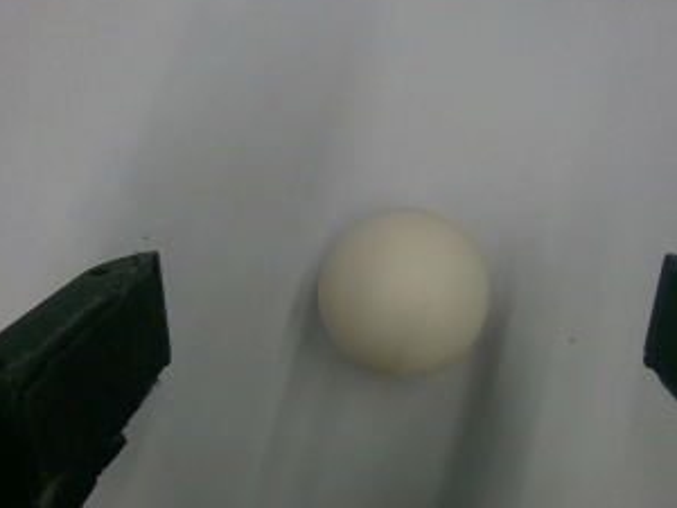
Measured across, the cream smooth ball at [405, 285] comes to 40 mm.
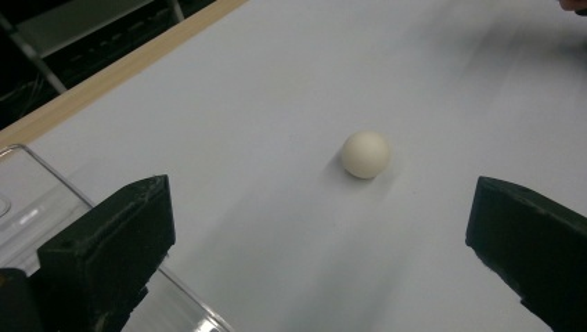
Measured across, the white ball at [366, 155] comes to 38 mm.
